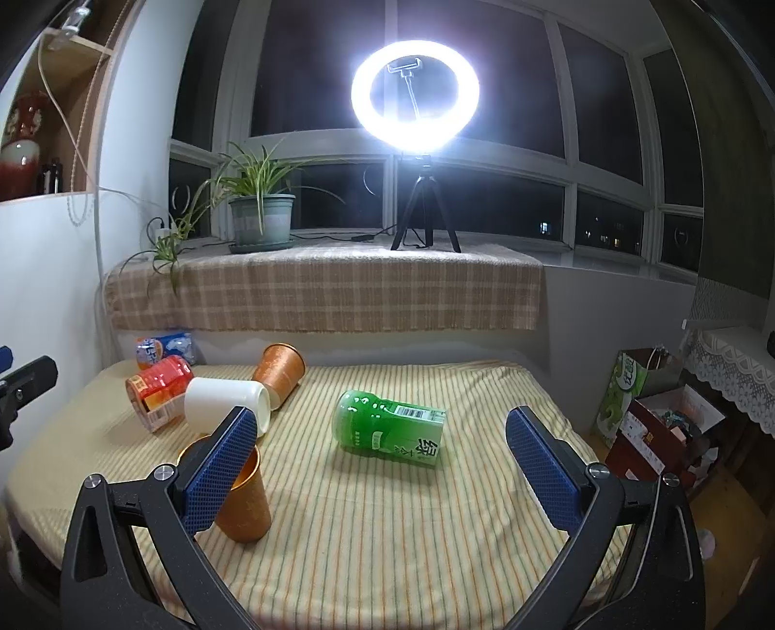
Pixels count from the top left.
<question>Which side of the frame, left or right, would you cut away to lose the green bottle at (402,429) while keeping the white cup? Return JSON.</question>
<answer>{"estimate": "right"}</answer>
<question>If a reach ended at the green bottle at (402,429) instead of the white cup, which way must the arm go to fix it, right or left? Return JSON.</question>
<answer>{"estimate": "left"}</answer>
